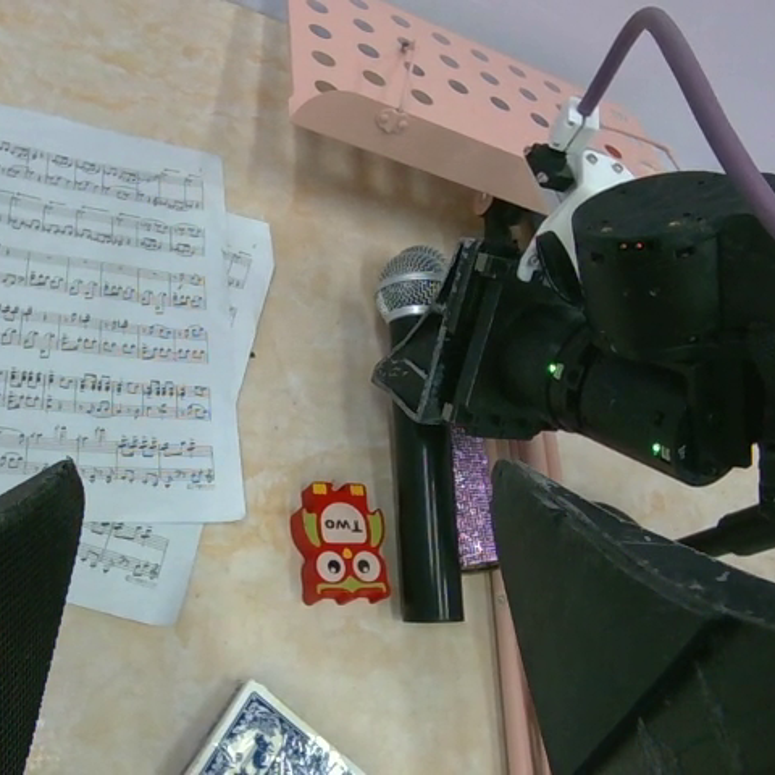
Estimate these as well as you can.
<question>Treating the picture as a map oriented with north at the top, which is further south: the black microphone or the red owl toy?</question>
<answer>The red owl toy.</answer>
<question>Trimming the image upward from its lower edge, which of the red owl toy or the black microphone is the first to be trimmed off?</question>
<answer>The red owl toy.</answer>
